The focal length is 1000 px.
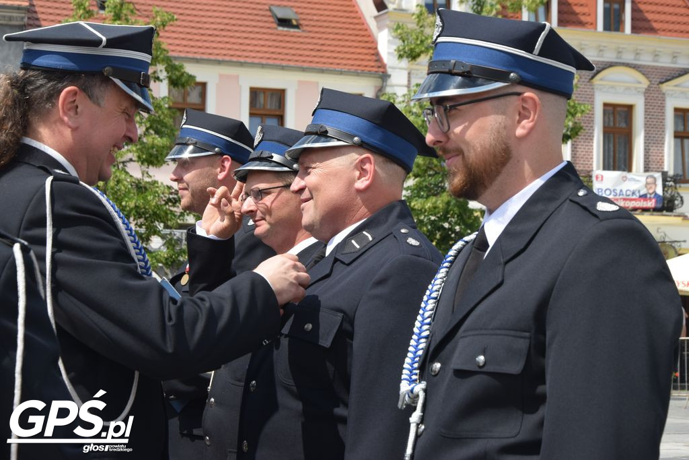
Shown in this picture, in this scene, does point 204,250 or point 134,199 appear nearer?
point 204,250

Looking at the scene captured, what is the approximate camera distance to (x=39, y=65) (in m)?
3.20

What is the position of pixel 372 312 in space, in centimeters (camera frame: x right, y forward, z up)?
(10, 351, -29)

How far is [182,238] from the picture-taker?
1905cm

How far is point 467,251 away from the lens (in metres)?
3.07

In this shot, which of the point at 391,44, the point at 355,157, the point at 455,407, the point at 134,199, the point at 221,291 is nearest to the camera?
the point at 455,407

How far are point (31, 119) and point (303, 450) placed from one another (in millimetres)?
1498

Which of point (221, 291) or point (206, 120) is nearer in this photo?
point (221, 291)

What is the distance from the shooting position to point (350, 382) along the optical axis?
12.0ft

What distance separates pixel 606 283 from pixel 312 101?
839 inches

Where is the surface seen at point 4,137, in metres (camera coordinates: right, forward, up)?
(-1.06, 3.12, 0.29)

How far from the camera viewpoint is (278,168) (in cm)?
541

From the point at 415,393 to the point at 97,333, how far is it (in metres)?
0.93

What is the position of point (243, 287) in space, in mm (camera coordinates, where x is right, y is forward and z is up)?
(-321, 3188, -182)

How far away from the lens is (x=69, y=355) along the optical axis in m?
2.94

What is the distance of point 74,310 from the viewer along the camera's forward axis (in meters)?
2.88

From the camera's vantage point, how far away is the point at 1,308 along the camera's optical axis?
2.60m

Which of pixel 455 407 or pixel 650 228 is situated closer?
pixel 455 407

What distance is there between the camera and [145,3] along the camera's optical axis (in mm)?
23062

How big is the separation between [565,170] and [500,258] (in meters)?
0.33

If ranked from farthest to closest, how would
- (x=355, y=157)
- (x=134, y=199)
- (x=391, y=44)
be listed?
(x=391, y=44)
(x=134, y=199)
(x=355, y=157)

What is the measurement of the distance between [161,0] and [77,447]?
21584mm

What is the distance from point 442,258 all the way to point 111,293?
141 centimetres
